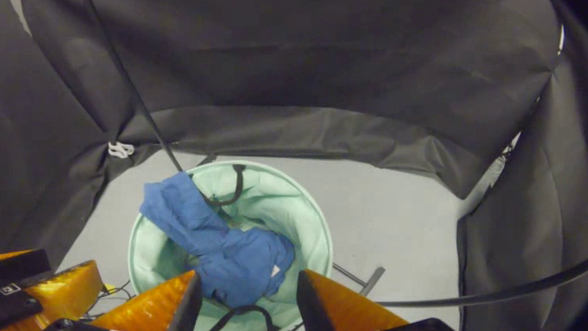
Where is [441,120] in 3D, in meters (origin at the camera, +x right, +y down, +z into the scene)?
(0.615, -0.213, 0.900)

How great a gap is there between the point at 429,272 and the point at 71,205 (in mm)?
1601

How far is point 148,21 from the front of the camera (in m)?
0.540

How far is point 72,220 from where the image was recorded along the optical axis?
81.8cm

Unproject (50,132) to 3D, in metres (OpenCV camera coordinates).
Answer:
(-0.934, -0.171, 0.632)

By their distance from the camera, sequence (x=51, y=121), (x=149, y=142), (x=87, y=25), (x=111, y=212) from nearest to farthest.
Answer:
(x=87, y=25) < (x=51, y=121) < (x=111, y=212) < (x=149, y=142)

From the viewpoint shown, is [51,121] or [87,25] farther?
[51,121]

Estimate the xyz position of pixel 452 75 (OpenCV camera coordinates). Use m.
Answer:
(0.567, -0.354, 0.700)

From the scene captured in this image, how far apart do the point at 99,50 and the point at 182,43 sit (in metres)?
0.335

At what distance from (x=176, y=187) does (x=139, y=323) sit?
1.350 ft

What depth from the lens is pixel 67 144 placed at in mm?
750

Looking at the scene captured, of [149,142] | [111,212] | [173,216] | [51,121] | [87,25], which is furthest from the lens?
[149,142]

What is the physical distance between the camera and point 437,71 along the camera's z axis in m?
0.702

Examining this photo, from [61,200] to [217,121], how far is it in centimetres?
85.9

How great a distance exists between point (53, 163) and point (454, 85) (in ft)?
5.305

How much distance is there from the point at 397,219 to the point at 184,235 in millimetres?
818

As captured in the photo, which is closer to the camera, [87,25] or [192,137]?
[87,25]

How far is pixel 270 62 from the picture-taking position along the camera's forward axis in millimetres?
731

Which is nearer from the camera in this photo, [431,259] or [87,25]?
[87,25]

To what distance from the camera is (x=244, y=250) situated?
0.525 metres

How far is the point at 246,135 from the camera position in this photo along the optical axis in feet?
3.355

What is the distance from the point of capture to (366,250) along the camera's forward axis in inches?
34.16

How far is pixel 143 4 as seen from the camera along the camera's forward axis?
0.475m
